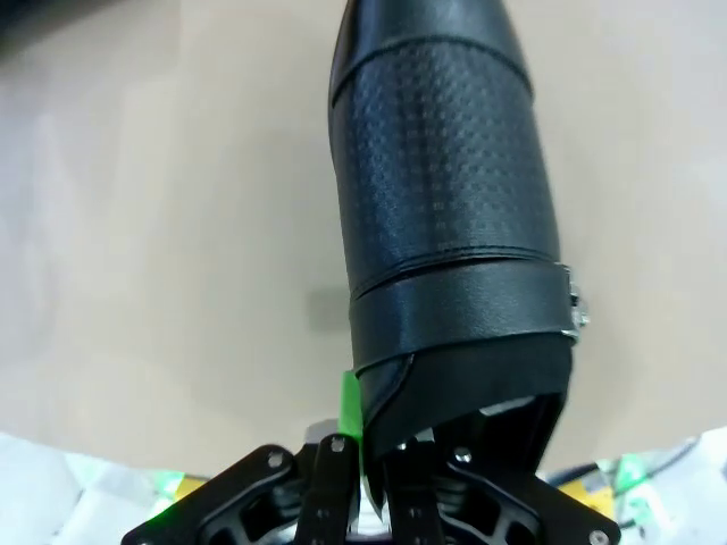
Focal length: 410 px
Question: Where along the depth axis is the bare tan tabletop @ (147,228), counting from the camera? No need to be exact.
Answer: about 26 cm

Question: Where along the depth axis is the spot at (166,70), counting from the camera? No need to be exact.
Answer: about 23 cm

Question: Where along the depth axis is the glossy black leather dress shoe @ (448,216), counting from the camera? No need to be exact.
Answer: about 9 cm

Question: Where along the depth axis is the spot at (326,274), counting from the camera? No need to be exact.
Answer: about 26 cm

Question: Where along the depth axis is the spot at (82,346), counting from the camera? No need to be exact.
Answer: about 29 cm

